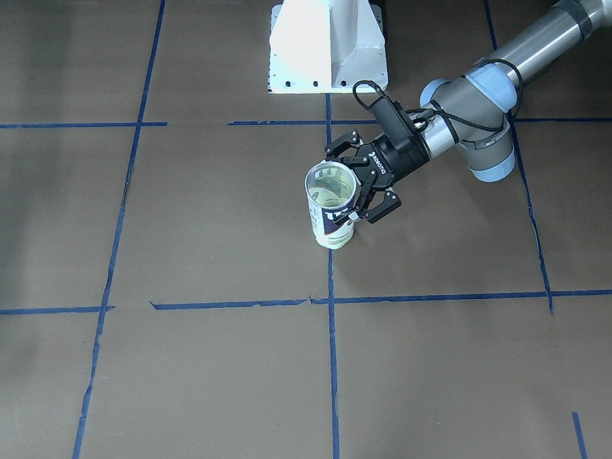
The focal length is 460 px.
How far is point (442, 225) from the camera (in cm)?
90.8
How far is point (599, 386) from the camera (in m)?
0.79
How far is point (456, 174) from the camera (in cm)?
96.0
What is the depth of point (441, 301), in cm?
84.3
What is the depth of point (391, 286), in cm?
85.0
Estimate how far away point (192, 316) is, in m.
0.81
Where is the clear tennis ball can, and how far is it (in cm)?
(329, 183), 75.2 cm
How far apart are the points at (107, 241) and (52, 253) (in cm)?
9.7
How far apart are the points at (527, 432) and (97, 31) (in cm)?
123.1
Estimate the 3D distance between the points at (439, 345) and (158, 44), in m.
0.91
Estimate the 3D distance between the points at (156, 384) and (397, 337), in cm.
40.8
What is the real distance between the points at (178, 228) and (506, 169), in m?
0.61
